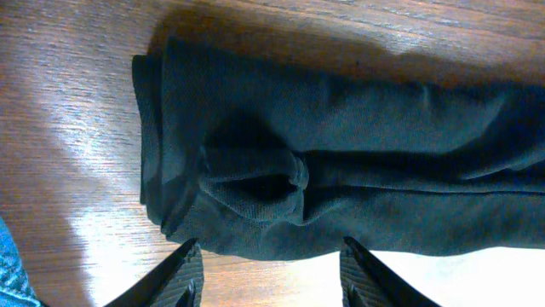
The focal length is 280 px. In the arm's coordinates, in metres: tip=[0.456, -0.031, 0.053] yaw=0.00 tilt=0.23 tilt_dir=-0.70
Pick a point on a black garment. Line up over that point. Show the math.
Black garment: pixel (411, 191)
Going straight down, the gripper lands at: (251, 151)
Offset right in the image: about 0.076 m
Offset up in the image: about -0.009 m
Image right, in the arm's axes = (cos(yaw), sin(yaw)) = (cos(0.00), sin(0.00)) = (1.000, 0.000)
Image up, in the arm's axes = (-sin(yaw), cos(yaw)) = (0.000, 1.000)
Move = offset right * image right + offset up * image up = 0.076 * (1.000, 0.000) + (-0.009) * (0.000, 1.000) = (0.076, -0.009) m
Target = tip + move = (0.456, -0.031) + (0.076, -0.009) = (0.532, -0.040) m
Distance to move = sqrt(0.076^2 + (-0.009)^2) = 0.077 m
Already lined up (within 0.02 m)? 0.077 >= 0.02, so no
